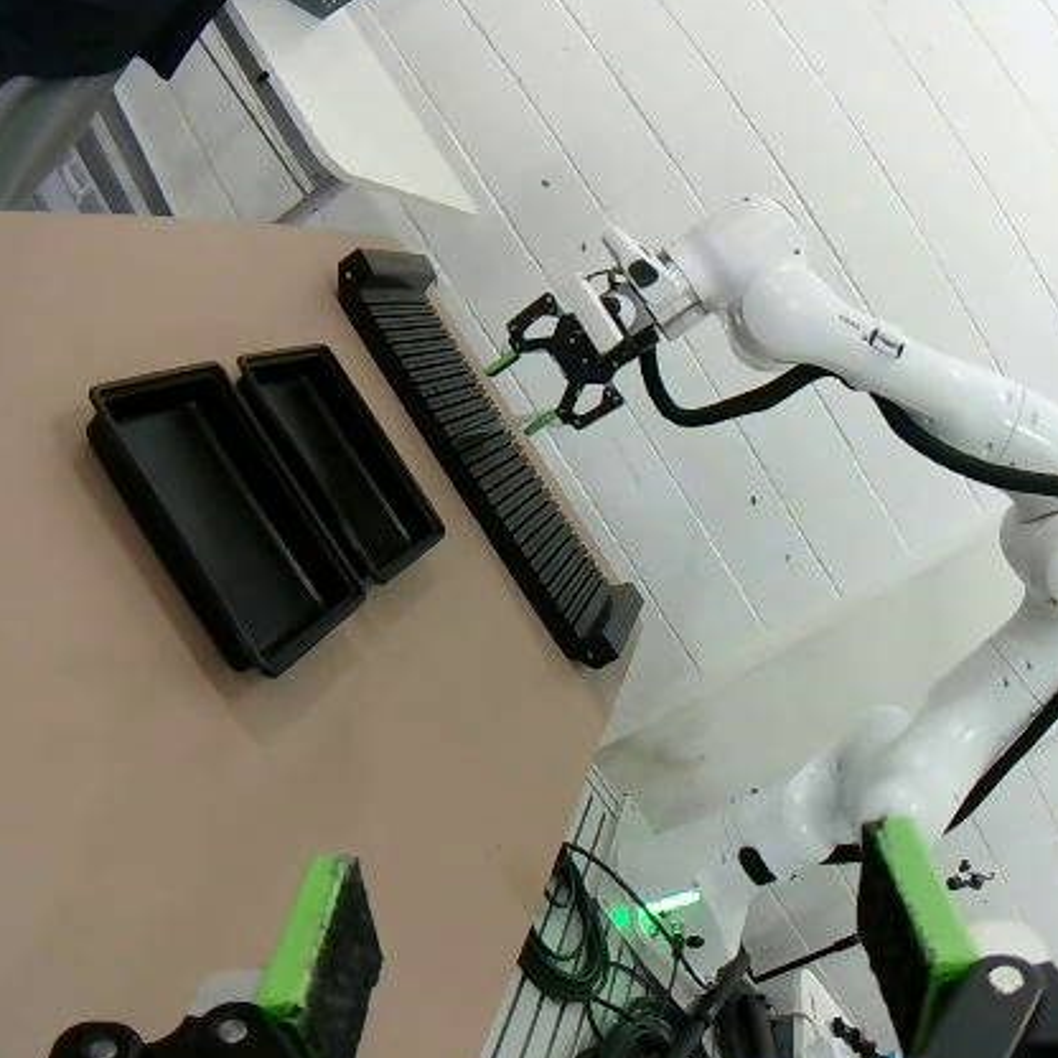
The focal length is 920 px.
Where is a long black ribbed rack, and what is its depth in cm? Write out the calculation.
Pixel: (588, 611)
Edges: (362, 249), (619, 655)
Span in the image = sqrt((619 - 362)**2 + (655 - 249)**2) = 481 px
True span ~ 47.5 cm
Depth = focal length * true span / span in the image = 920 * 47.5 / 481 = 90.9 cm
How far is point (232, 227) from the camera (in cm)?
70.0
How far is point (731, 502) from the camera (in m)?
2.01
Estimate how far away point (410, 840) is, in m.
0.54
